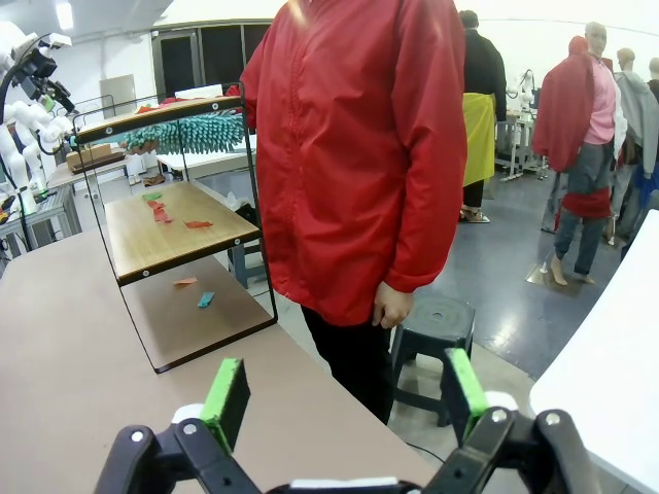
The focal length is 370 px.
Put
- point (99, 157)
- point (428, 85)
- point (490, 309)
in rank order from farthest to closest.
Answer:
point (99, 157) → point (490, 309) → point (428, 85)

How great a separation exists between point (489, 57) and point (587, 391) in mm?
2710

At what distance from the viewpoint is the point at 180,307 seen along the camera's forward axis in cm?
63.1

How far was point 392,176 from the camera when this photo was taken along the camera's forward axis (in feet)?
1.961

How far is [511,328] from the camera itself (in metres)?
1.737

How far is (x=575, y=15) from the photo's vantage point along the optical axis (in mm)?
3796

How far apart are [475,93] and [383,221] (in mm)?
2370

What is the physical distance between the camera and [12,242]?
2009 mm

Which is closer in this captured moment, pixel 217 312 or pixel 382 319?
pixel 217 312

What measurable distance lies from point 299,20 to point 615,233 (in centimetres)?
302.9

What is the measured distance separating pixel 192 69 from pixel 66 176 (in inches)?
202.47

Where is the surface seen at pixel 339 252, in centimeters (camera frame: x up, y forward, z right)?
(0.8, 64.3, 1.6)

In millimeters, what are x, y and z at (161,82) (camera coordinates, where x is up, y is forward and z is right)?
(3163, 5718, -3053)

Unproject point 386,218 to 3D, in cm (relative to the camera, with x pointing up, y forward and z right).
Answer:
(6.6, 61.9, 9.6)

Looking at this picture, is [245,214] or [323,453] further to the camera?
[245,214]

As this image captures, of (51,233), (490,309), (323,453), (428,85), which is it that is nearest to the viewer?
(323,453)

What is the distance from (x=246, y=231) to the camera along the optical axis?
502 millimetres

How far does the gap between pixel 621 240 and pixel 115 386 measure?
336.5cm

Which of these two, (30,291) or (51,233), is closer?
(30,291)

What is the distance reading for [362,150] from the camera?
0.576 metres

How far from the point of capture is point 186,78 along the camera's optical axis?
6.057 m

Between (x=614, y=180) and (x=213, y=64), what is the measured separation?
6.786 m

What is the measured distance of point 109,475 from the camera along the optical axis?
7.1cm
